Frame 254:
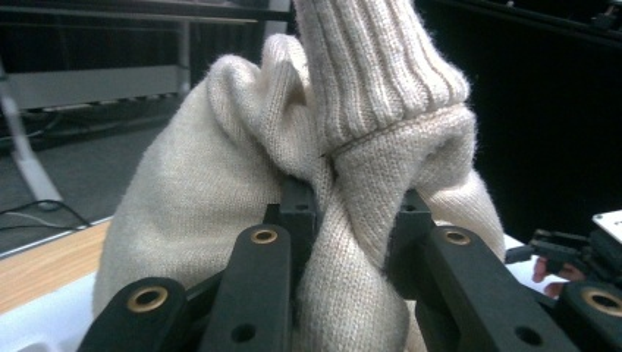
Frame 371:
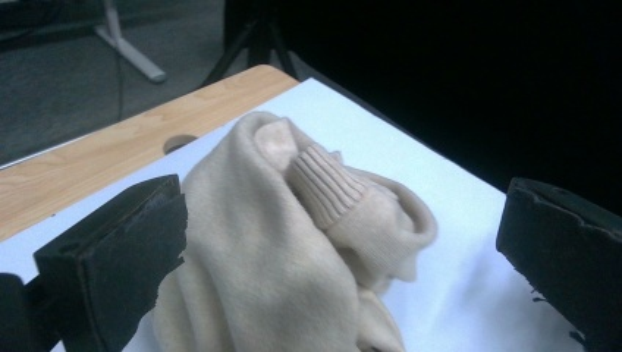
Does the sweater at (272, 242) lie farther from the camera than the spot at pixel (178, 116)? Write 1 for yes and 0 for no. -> 0
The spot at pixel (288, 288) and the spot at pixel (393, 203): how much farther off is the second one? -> about 2.8 cm
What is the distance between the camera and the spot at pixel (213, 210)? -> about 19.4 cm
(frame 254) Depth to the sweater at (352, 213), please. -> about 8.1 cm
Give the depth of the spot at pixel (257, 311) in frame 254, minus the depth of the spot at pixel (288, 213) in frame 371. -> -11.8 cm
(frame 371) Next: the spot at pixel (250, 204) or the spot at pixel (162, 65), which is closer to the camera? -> the spot at pixel (250, 204)
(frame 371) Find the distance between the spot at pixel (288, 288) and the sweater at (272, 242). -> about 2.5 cm
